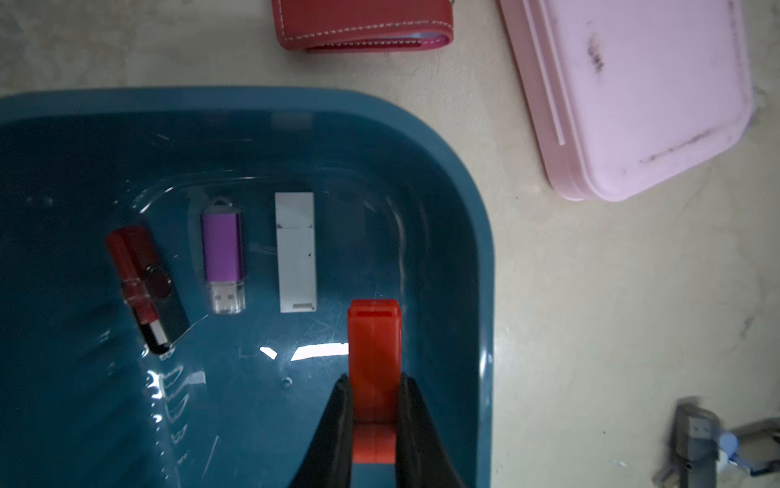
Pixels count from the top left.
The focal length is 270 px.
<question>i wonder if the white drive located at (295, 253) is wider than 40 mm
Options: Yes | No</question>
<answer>No</answer>
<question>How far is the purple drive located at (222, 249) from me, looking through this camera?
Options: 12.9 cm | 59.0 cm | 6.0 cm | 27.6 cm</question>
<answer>12.9 cm</answer>
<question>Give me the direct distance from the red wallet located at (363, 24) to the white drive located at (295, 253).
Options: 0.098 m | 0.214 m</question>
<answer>0.098 m</answer>
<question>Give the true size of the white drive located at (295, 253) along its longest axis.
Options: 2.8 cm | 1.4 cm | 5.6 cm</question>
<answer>5.6 cm</answer>
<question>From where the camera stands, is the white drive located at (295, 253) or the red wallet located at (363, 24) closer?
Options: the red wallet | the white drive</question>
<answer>the red wallet</answer>
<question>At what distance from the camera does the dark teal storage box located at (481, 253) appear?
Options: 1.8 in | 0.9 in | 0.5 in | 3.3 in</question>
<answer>3.3 in</answer>
